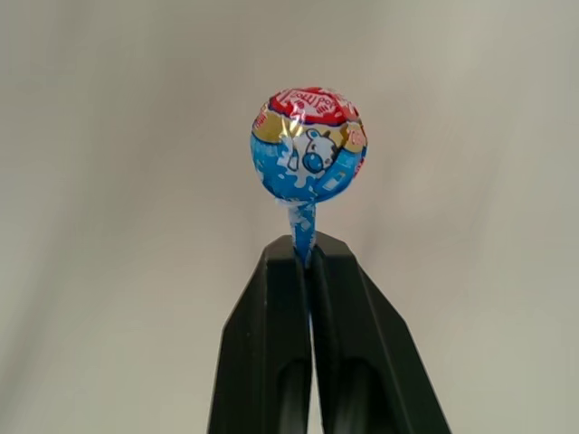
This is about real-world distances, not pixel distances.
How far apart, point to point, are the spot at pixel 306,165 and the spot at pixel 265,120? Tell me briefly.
1.4cm or so.
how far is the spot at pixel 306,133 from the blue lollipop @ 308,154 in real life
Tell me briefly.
roughly 0.4cm
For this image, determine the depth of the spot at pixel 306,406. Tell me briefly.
6.4cm.
